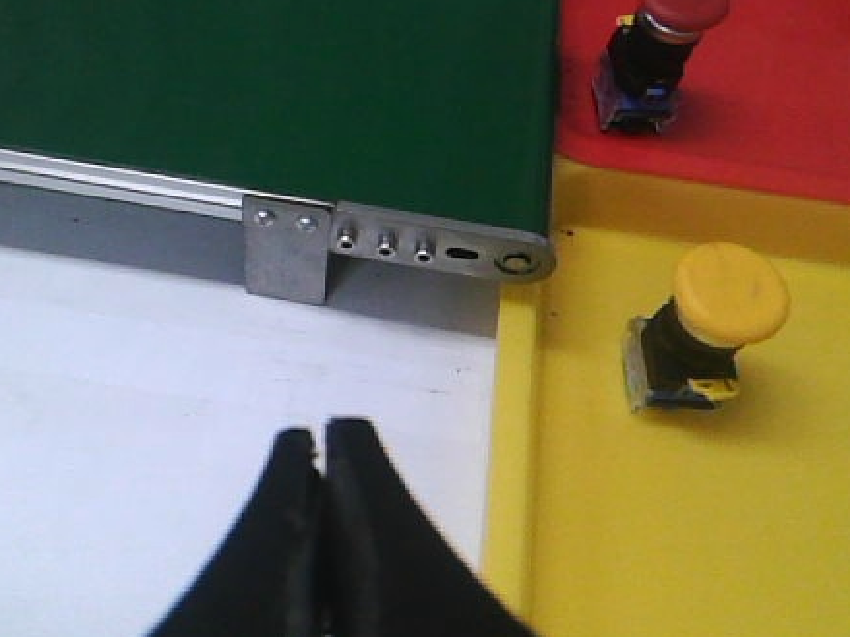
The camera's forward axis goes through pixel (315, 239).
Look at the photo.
Q1. camera frame (x right, y forward, z up): where is the metal bracket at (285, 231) relative to the fingertip point, in inches?
A1. (-0.6, 9.4, 1.4)

